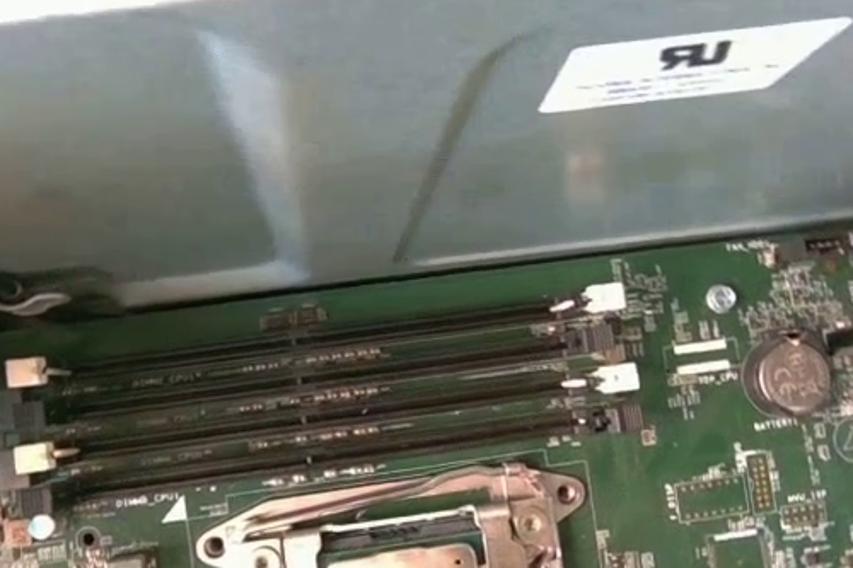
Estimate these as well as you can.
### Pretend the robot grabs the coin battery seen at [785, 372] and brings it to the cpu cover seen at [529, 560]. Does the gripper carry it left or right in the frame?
Left

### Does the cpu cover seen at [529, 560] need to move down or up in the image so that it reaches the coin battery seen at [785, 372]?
Up

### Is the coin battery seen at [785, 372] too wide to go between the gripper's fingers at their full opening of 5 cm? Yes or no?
No

